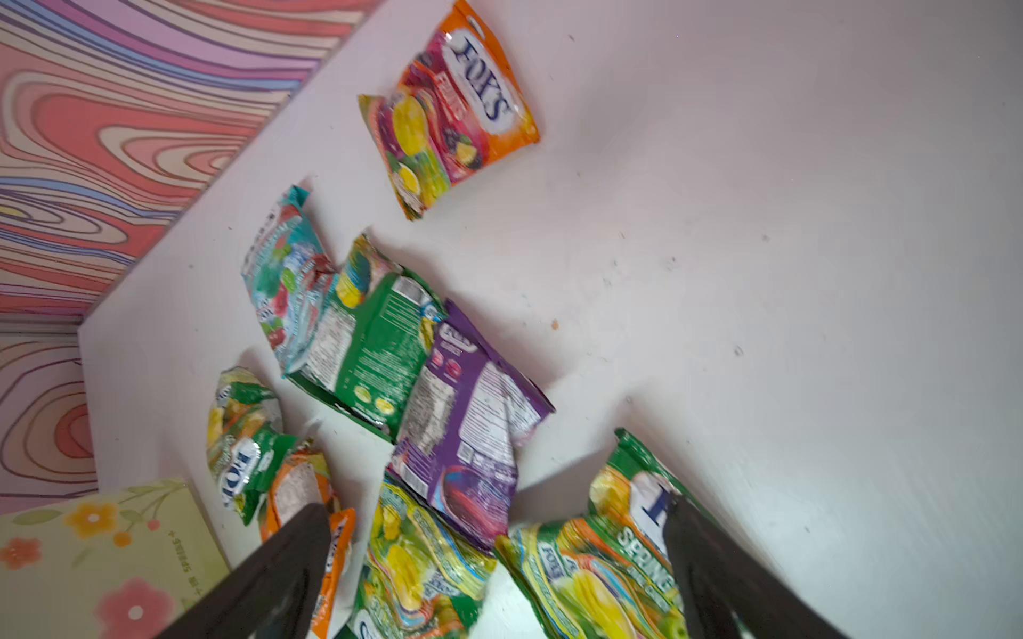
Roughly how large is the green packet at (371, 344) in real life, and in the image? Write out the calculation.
True size ≈ 14.7 cm
Endpoints: (339, 410), (408, 269)
Apparent size = √((408 - 339)² + (410 - 269)²) = 157 px
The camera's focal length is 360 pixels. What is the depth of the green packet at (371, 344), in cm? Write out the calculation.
Depth = focal length × true size / apparent size = 360 × 14.7 / 157 = 33.7 cm
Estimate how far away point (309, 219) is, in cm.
42.0
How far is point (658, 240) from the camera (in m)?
0.266
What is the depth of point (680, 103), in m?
0.265
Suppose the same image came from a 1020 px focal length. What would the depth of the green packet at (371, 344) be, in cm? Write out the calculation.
Depth = focal length × true size / apparent size = 1020 × 14.7 / 157 = 95.5 cm
